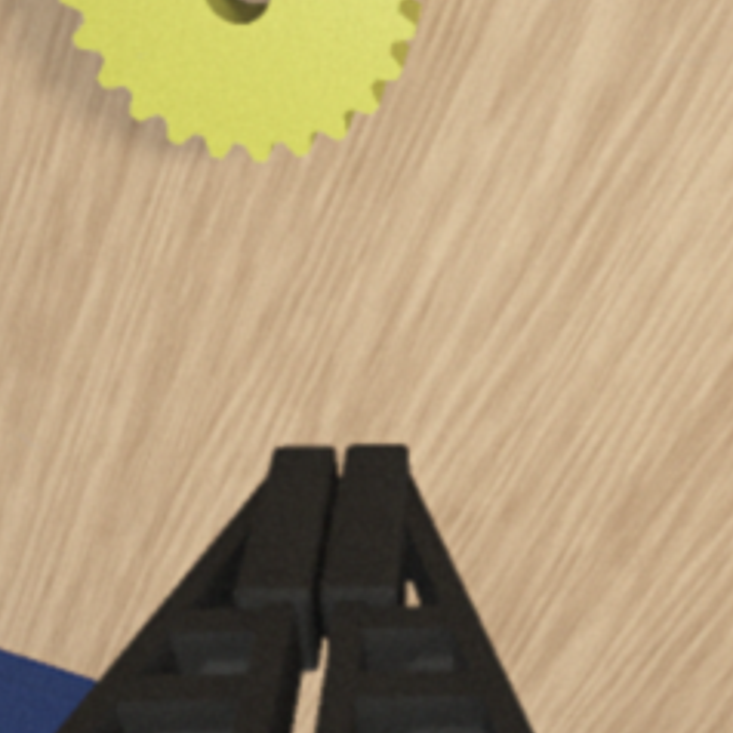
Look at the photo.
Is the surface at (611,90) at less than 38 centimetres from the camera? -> Yes.
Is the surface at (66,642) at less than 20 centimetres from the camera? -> No.
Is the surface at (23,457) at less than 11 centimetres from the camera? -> No.
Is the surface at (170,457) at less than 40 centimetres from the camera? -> Yes.
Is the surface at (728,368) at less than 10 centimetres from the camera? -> No.
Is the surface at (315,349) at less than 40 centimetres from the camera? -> Yes.
